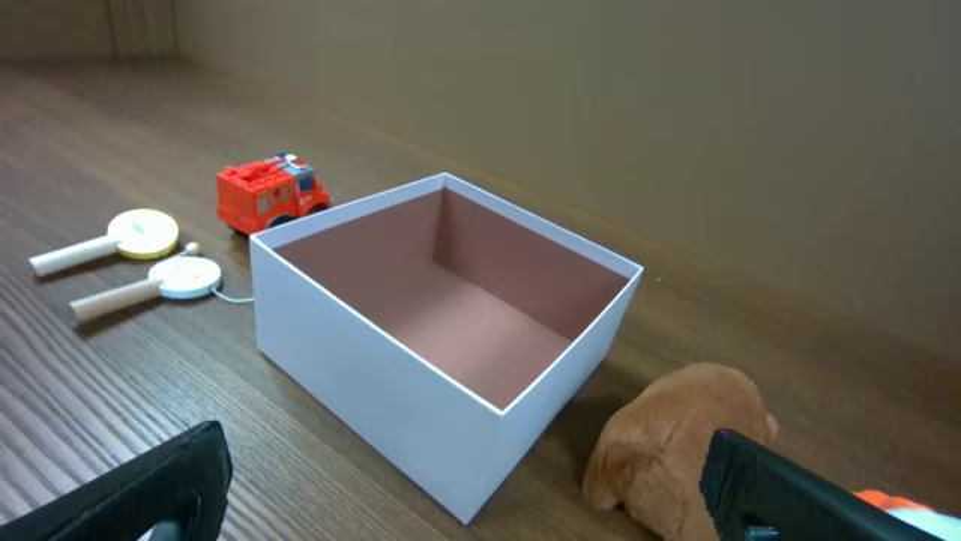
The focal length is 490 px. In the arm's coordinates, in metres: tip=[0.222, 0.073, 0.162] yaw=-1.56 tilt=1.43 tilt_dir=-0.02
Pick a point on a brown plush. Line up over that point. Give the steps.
Brown plush: pixel (683, 453)
Going straight down, the gripper lands: below the picture
Error right in the picture ≈ 0.133 m
Error up in the picture ≈ 0.102 m
Picture right, in the arm's axes = (cos(yaw), sin(yaw)) = (cos(-1.56), sin(-1.56)) = (0.011, -1.000)
Picture up, in the arm's axes = (-sin(yaw), cos(yaw)) = (1.000, 0.011)
Move = error right · picture right + error up · picture up = 0.133 · (0.011, -1.000) + 0.102 · (1.000, 0.011) = (0.103, -0.132) m
New position = tip + move = (0.222, 0.073) + (0.103, -0.132) = (0.325, -0.059) m
Distance to move = √(0.103² + (-0.132)²) = 0.167 m
Already lined up (within 0.02 m)? 0.167 ≥ 0.02, so no
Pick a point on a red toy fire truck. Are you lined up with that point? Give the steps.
Red toy fire truck: pixel (272, 193)
Going straight down, the gripper lands: below the picture
Error right in the picture ≈ -0.155 m
Error up in the picture ≈ 0.322 m
Picture right, in the arm's axes = (cos(yaw), sin(yaw)) = (cos(-1.56), sin(-1.56)) = (0.011, -1.000)
Picture up, in the arm's axes = (-sin(yaw), cos(yaw)) = (1.000, 0.011)
Move = error right · picture right + error up · picture up = -0.155 · (0.011, -1.000) + 0.322 · (1.000, 0.011) = (0.320, 0.159) m
New position = tip + move = (0.222, 0.073) + (0.320, 0.159) = (0.542, 0.232) m
Distance to move = √(0.320² + 0.159²) = 0.357 m
Lined up (within 0.02 m)? 0.357 ≥ 0.02, so no
